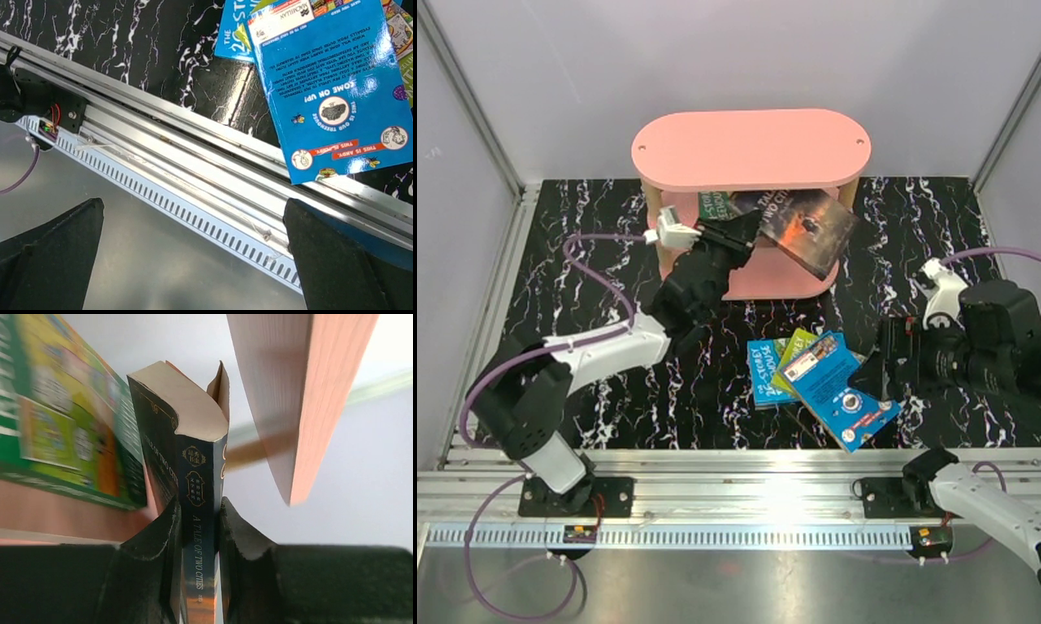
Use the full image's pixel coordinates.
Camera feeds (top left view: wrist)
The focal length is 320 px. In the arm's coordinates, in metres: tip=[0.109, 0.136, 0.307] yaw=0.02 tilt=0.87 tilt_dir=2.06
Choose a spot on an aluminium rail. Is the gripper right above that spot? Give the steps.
Aluminium rail: at (176, 134)
Spot straight below the gripper: (296, 156)
Gap right in the image ≈ -0.193 m
Gap up in the image ≈ 0.020 m
Image right, in the arm's axes = (cos(yaw), sin(yaw)) = (cos(0.02), sin(0.02)) = (1.000, 0.020)
Image up, in the arm's axes = (-sin(yaw), cos(yaw)) = (-0.020, 1.000)
Move = gap right × image right + gap up × image up = -0.193 × (1.000, 0.020) + 0.020 × (-0.020, 1.000) = (-0.193, 0.016) m
Goal = tip + move = (0.109, 0.136) + (-0.193, 0.016) = (-0.084, 0.152) m
Length of the move = √((-0.193)² + 0.016²) = 0.194 m
Lined up (within 0.02 m)? 0.194 ≥ 0.02, so no
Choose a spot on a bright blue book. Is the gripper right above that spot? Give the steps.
Bright blue book: at (336, 77)
Spot straight below the gripper: (296, 156)
Gap right in the image ≈ 0.040 m
Gap up in the image ≈ 0.082 m
Image right, in the arm's axes = (cos(yaw), sin(yaw)) = (cos(0.02), sin(0.02)) = (1.000, 0.020)
Image up, in the arm's axes = (-sin(yaw), cos(yaw)) = (-0.020, 1.000)
Move = gap right × image right + gap up × image up = 0.040 × (1.000, 0.020) + 0.082 × (-0.020, 1.000) = (0.038, 0.083) m
Goal = tip + move = (0.109, 0.136) + (0.038, 0.083) = (0.147, 0.219) m
Length of the move = √(0.038² + 0.083²) = 0.091 m
Lined up (within 0.02 m)? 0.091 ≥ 0.02, so no
